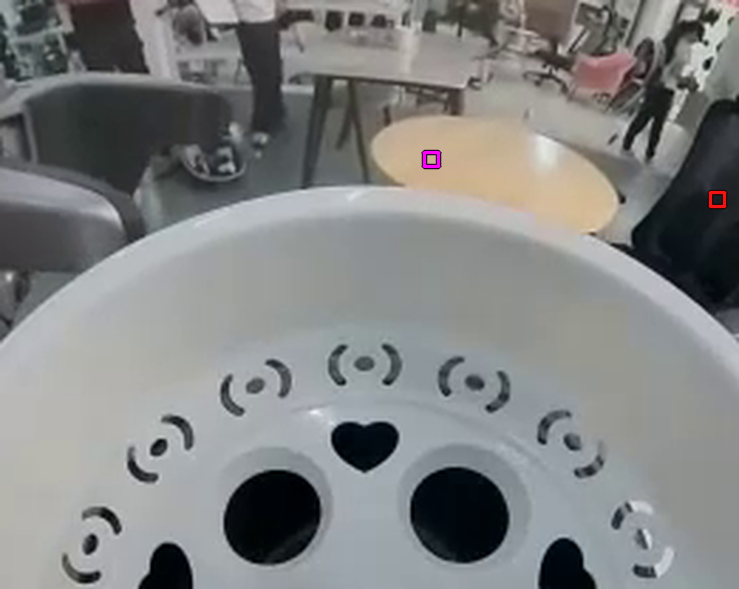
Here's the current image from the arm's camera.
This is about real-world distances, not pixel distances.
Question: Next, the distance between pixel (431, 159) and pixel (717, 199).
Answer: approximately 0.94 meters

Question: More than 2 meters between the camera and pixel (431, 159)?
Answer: no

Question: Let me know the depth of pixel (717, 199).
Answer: approximately 1.24 meters

